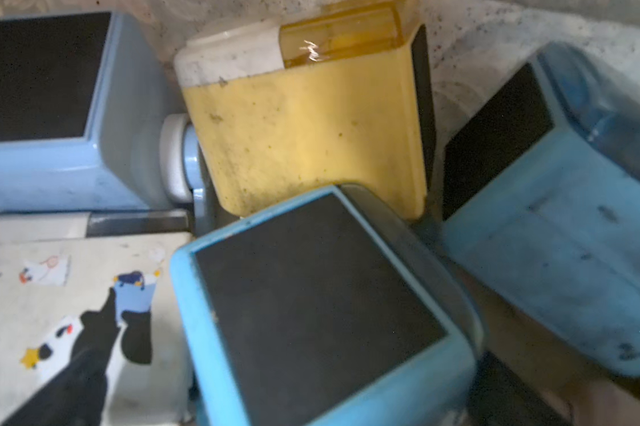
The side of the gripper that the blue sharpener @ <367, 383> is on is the right.
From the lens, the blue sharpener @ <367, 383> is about 69 mm away.
